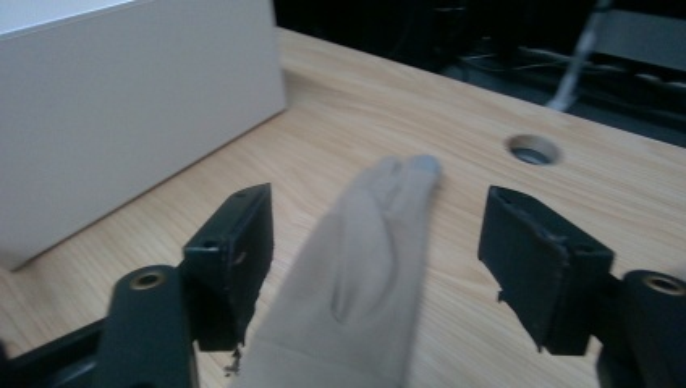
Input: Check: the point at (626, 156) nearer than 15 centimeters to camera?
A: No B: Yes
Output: A: No
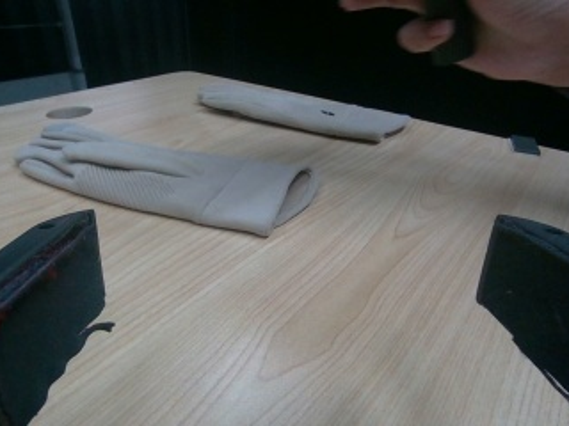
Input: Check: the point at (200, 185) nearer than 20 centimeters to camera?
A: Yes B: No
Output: B: No
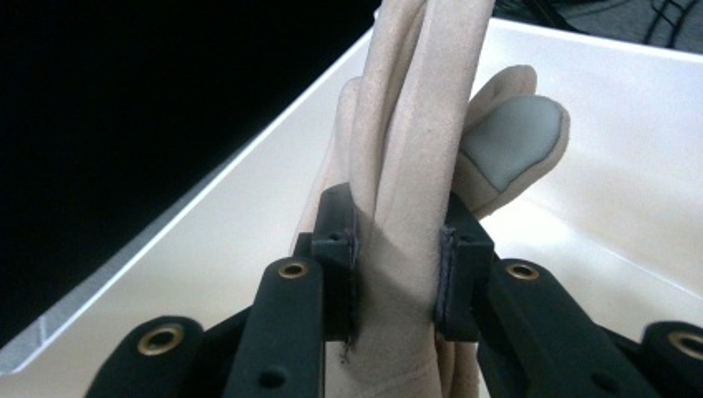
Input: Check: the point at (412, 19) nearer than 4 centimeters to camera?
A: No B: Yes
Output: A: No
